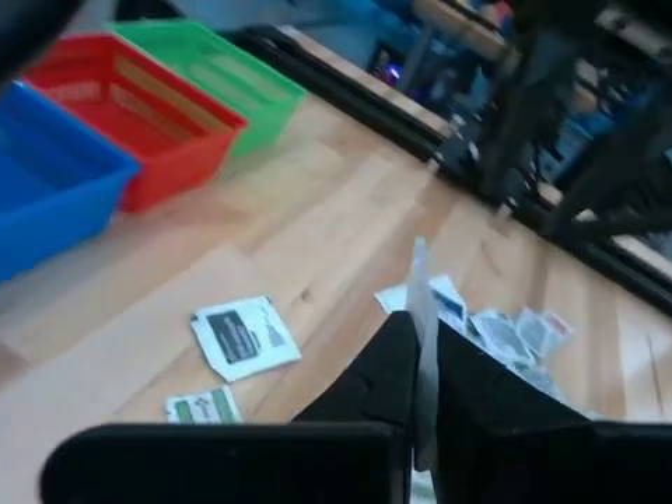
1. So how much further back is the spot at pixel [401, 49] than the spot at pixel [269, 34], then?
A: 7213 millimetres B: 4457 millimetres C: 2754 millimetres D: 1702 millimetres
D
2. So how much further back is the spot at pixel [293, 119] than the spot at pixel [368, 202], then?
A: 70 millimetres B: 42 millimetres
A
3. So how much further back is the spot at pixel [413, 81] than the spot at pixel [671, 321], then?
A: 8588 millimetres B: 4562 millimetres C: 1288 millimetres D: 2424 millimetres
C
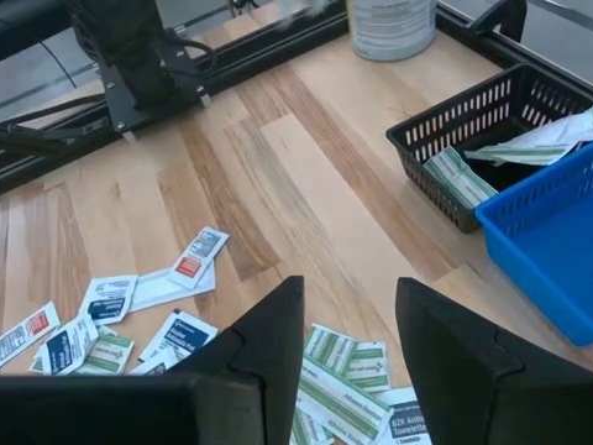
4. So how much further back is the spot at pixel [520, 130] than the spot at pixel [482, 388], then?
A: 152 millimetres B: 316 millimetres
B
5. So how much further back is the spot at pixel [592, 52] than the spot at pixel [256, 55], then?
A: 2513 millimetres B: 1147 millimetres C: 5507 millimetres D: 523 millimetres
B
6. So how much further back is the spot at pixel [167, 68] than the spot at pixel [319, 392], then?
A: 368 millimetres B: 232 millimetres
B
